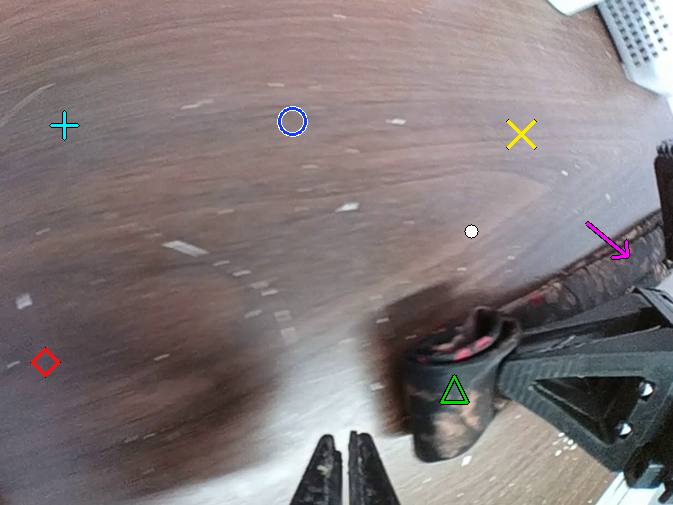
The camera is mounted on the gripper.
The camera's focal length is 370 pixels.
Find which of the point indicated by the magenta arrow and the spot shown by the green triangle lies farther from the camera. The point indicated by the magenta arrow.
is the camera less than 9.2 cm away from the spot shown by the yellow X No.
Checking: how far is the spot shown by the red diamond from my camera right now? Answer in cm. Approximately 9.0 cm.
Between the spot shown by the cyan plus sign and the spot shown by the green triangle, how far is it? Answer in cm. Approximately 16.5 cm.
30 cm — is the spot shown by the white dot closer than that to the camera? Yes.
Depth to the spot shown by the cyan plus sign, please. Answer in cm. Approximately 9.9 cm.
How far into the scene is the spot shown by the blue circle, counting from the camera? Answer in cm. Approximately 13.3 cm.
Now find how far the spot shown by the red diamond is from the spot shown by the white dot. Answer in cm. Approximately 17.9 cm.
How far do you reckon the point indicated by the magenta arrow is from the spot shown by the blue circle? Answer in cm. Approximately 25.7 cm.
